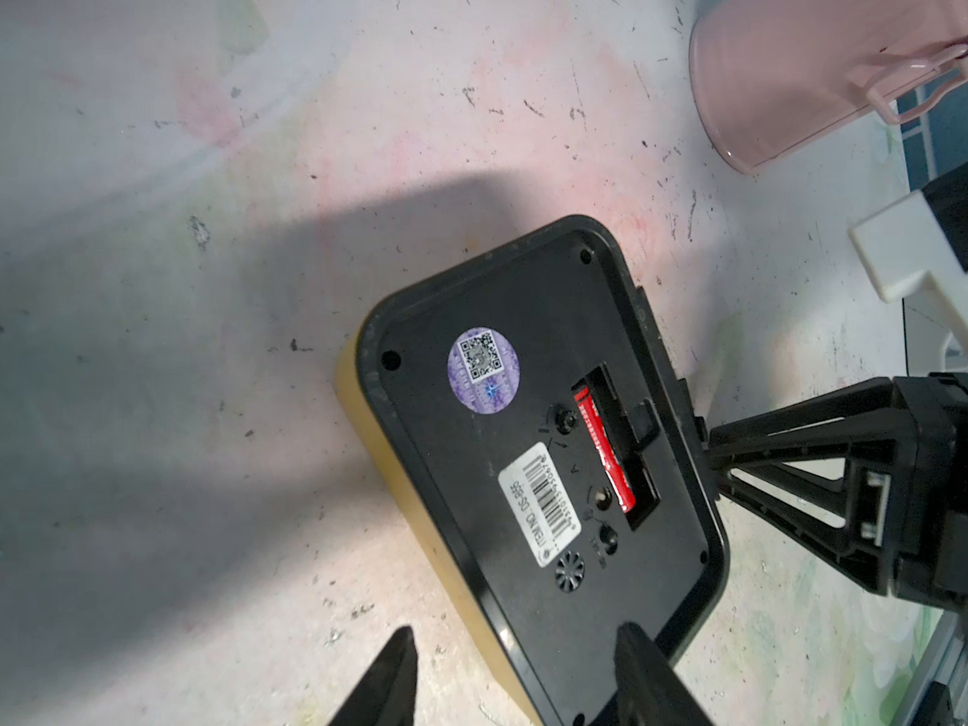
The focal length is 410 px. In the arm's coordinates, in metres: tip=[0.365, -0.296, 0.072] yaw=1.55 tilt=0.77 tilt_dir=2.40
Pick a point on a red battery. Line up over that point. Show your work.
Red battery: pixel (602, 448)
Going straight down, the gripper lands at: (486, 601)
Gap right in the image ≈ 0.046 m
Gap up in the image ≈ 0.036 m
Image right, in the arm's axes = (cos(yaw), sin(yaw)) = (cos(1.55), sin(1.55)) = (0.021, 1.000)
Image up, in the arm's axes = (-sin(yaw), cos(yaw)) = (-1.000, 0.021)
Move = gap right × image right + gap up × image up = 0.046 × (0.021, 1.000) + 0.036 × (-1.000, 0.021) = (-0.035, 0.047) m
Goal = tip + move = (0.365, -0.296) + (-0.035, 0.047) = (0.330, -0.249) m
Length of the move = √((-0.035)² + 0.047²) = 0.059 m
Lined up to begin with (within 0.02 m)? 0.059 ≥ 0.02, so no
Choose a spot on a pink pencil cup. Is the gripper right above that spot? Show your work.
Pink pencil cup: pixel (783, 84)
Going straight down, the gripper lands at: (486, 601)
Gap right in the image ≈ 0.162 m
Gap up in the image ≈ 0.201 m
Image right, in the arm's axes = (cos(yaw), sin(yaw)) = (cos(1.55), sin(1.55)) = (0.021, 1.000)
Image up, in the arm's axes = (-sin(yaw), cos(yaw)) = (-1.000, 0.021)
Move = gap right × image right + gap up × image up = 0.162 × (0.021, 1.000) + 0.201 × (-1.000, 0.021) = (-0.198, 0.166) m
Goal = tip + move = (0.365, -0.296) + (-0.198, 0.166) = (0.167, -0.130) m
Length of the move = √((-0.198)² + 0.166²) = 0.258 m
Lined up (within 0.02 m)? 0.258 ≥ 0.02, so no
